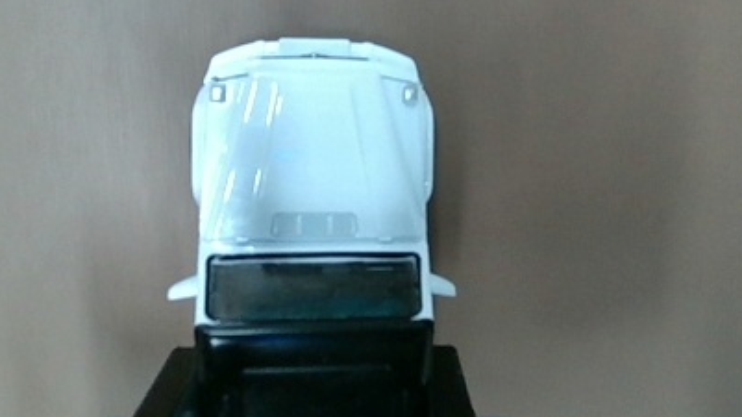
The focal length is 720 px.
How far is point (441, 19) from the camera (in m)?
0.170
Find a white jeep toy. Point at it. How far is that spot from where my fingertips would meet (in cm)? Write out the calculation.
Where the fingertips would meet: pixel (312, 383), depth ~ 16.4 cm
White jeep toy: pixel (311, 197), depth ~ 13.7 cm
Ahead = object depth - fingertip depth = 13.7 - 16.4 = -2.7 cm
Right of the fingertips ~ 0.2 cm
Down from the fingertips ~ -4.6 cm
Straight-line distance = sqrt(ahead**2 + right**2 + down**2) = sqrt((-2.7)**2 + 0.2**2 + (-4.6)**2) = 5.3 cm
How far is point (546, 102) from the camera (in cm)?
17.3
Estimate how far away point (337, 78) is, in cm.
14.3
